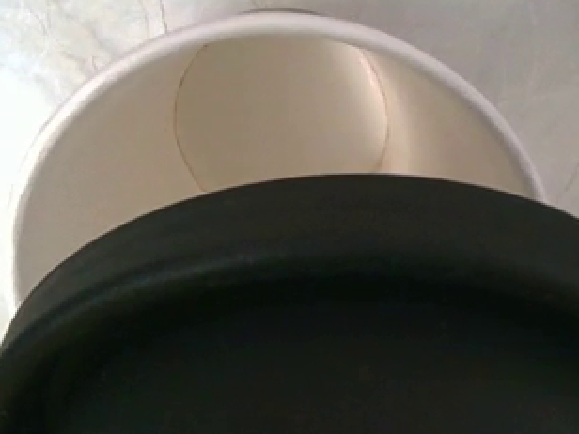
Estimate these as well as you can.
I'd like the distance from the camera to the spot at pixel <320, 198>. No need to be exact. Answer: about 0.07 m
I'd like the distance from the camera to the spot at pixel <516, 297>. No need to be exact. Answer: about 0.07 m
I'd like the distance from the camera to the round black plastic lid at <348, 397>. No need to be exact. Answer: about 0.06 m
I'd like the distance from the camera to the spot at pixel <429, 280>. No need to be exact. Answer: about 0.06 m
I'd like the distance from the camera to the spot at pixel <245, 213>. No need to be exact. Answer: about 0.07 m
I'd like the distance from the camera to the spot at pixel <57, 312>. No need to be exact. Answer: about 0.07 m
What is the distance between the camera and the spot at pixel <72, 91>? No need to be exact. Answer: about 0.21 m
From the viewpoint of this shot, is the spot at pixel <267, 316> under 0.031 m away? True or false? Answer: false
